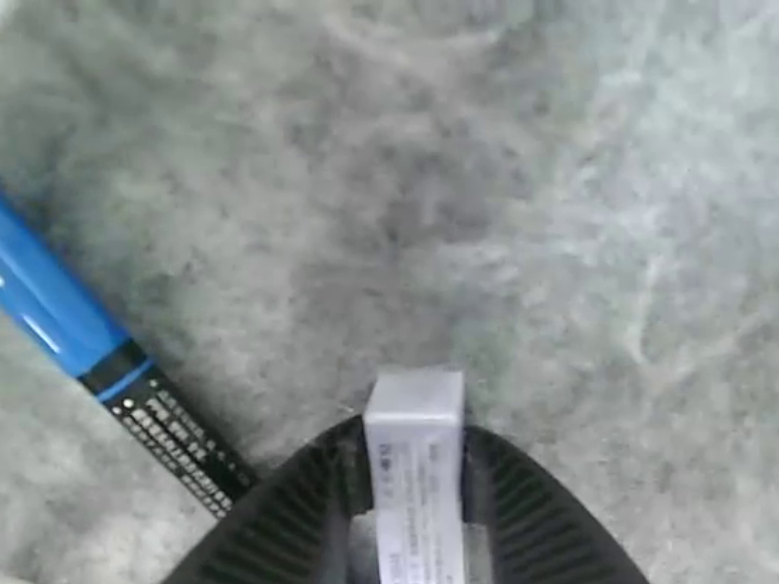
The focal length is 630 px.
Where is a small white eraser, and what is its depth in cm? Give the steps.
Position in the image: (416, 563)
Edges: (376, 521), (461, 520)
Size in the image = √((461 − 376)² + (521 − 520)²) = 85 px
Actual size ≈ 1.7 cm
Distance = focal length × actual size / size in the image = 630 × 1.7 / 85 = 12.6 cm
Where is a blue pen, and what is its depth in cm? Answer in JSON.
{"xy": [58, 317], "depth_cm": 10.5}
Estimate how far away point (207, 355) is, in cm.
11.9
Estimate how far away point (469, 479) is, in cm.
11.8
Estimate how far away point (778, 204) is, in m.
0.109
